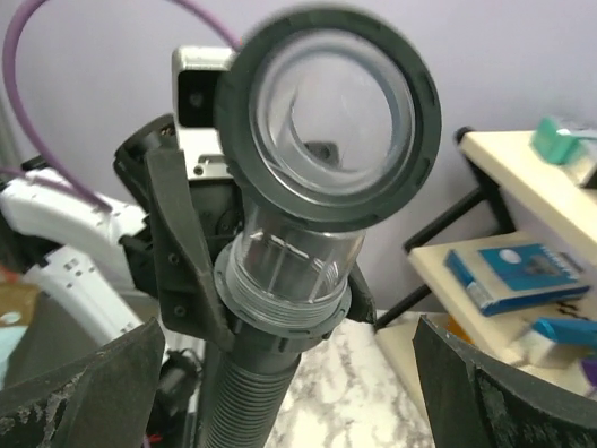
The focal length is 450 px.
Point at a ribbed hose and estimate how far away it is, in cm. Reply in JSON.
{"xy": [247, 398], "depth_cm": 24.9}
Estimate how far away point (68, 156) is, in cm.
68.8
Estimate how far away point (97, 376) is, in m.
0.102
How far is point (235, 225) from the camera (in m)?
0.278
